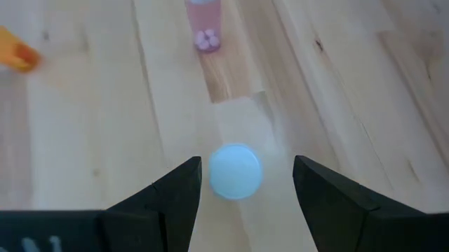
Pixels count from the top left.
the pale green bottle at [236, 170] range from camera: 101 millimetres
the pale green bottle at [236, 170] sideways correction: Left 7 millimetres
